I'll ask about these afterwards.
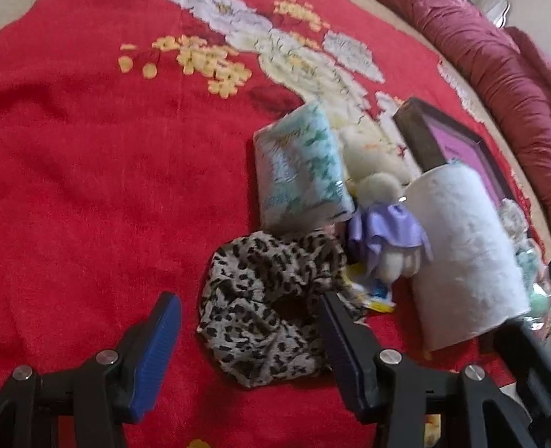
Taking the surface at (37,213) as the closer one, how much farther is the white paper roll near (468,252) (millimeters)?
50 mm

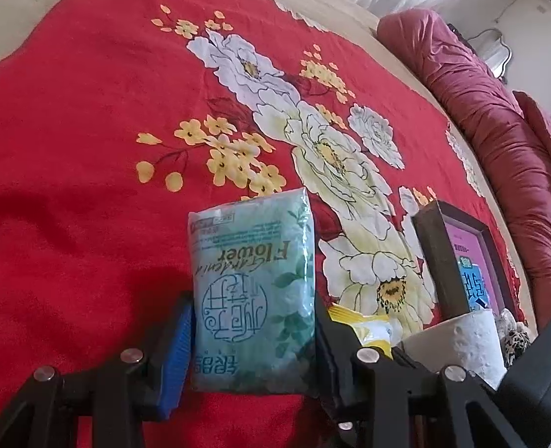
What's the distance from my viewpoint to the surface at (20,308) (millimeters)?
99 mm

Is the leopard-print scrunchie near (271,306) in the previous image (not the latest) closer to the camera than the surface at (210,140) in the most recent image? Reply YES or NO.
YES

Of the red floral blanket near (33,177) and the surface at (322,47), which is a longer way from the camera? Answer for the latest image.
The surface at (322,47)

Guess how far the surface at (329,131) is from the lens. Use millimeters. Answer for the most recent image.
344 mm

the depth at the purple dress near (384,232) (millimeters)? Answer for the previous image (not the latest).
163 mm

